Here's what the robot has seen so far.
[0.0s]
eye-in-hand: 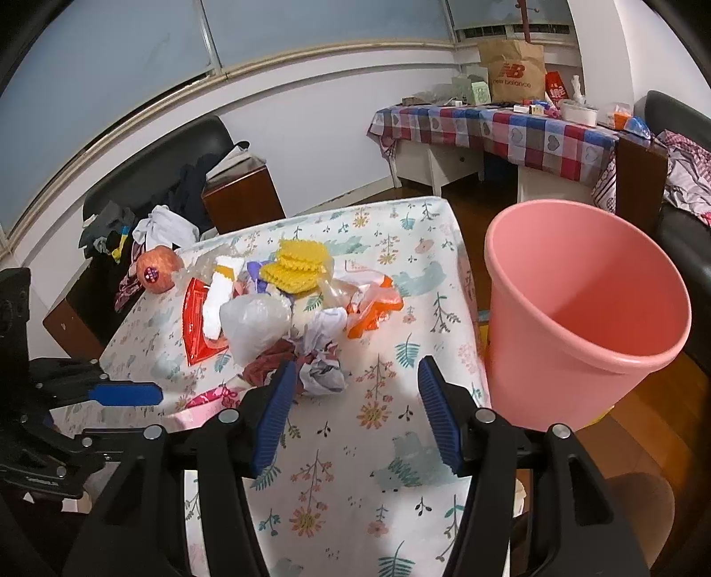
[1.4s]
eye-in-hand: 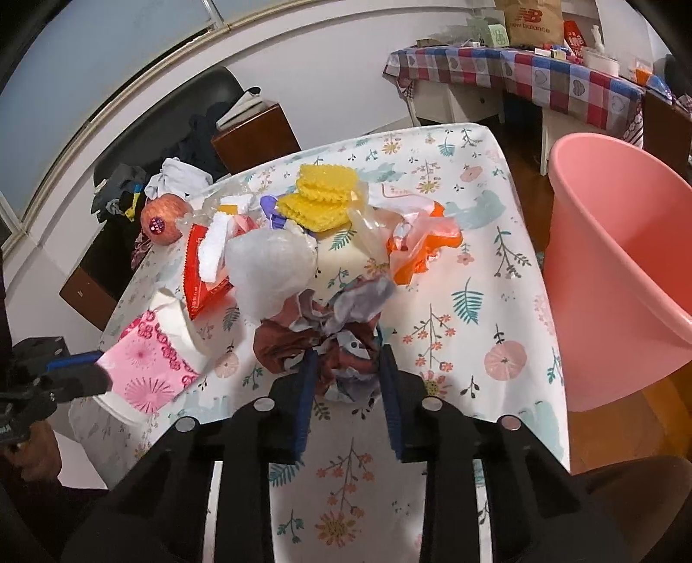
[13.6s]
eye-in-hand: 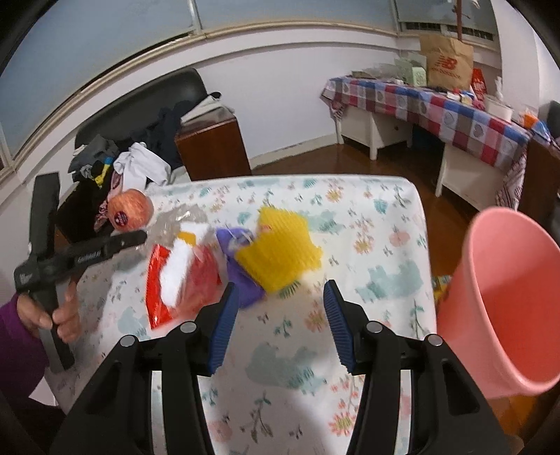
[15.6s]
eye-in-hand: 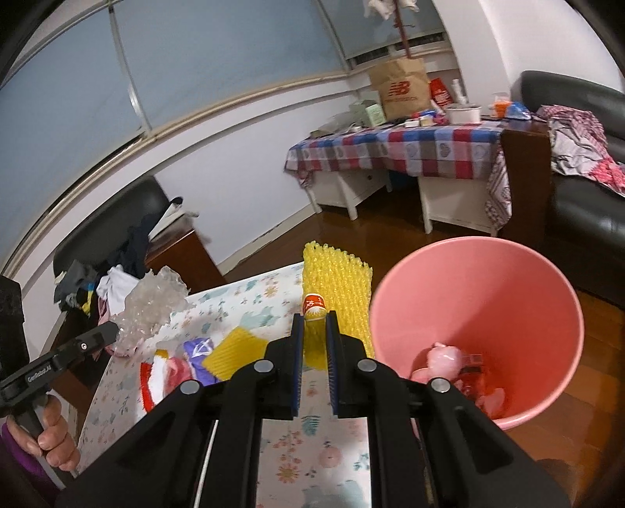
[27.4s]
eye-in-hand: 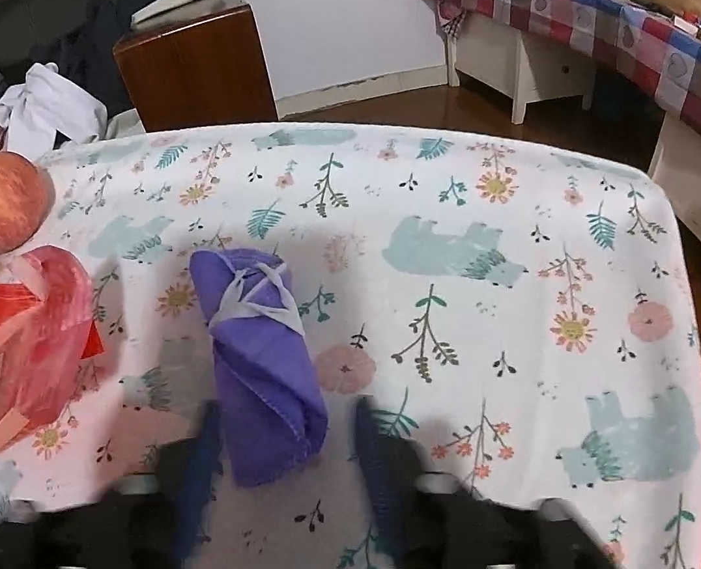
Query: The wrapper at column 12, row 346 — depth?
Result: Roughly 110 mm
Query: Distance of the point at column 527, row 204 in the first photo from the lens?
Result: Roughly 241 mm
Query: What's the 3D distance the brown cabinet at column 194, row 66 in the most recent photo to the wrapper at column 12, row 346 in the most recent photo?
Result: Roughly 433 mm
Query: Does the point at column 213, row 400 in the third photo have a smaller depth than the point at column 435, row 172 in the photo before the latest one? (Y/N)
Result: Y
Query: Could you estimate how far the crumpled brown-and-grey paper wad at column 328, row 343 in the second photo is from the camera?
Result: Roughly 118 mm
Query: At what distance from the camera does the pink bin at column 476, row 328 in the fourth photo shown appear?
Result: Roughly 292 mm
